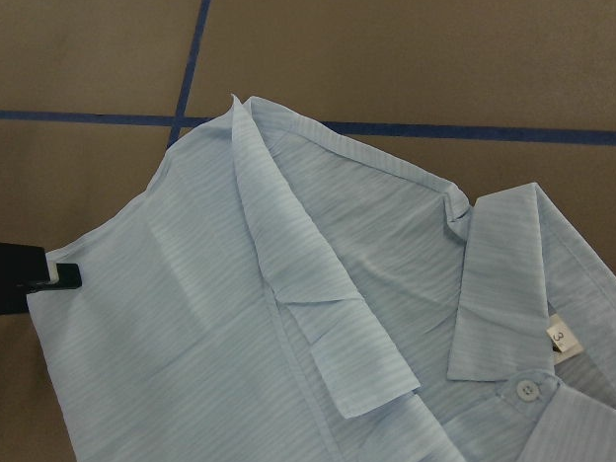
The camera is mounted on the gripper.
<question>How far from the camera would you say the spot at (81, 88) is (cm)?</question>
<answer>46.2</answer>
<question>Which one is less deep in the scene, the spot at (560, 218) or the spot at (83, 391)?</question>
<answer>spot at (560, 218)</answer>
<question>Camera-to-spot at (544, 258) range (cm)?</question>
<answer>29.2</answer>
